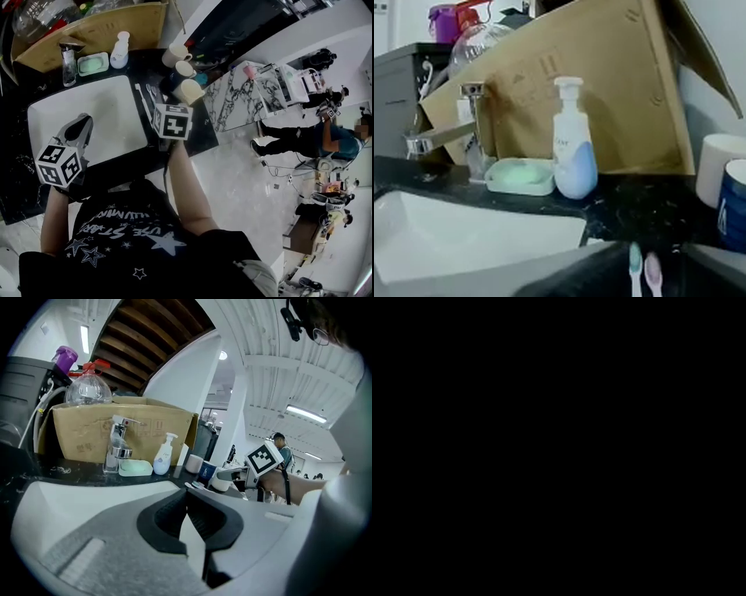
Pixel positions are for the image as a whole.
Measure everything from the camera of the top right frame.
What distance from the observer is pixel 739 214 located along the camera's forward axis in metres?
0.13

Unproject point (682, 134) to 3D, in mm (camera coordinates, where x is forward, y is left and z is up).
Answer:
(296, -193, 23)

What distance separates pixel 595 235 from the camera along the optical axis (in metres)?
0.24

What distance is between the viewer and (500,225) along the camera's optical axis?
304 mm

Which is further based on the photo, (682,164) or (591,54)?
(682,164)

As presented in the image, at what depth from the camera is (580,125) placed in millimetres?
282

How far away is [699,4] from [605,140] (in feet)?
3.77

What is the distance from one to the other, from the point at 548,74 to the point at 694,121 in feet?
3.31

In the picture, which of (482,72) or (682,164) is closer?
(682,164)

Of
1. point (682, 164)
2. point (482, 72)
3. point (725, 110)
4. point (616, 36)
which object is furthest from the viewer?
point (725, 110)

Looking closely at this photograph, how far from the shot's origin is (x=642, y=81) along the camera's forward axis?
0.27 metres

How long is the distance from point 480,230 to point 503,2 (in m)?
3.57

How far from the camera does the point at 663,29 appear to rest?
0.768 ft

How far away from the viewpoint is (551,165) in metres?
0.37

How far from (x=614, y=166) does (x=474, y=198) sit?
9.42 inches

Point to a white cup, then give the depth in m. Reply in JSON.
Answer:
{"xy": [713, 170], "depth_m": 0.211}

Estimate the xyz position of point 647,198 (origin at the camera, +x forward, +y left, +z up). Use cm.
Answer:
(28.3, -12.2, -7.6)

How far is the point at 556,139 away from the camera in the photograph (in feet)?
0.97
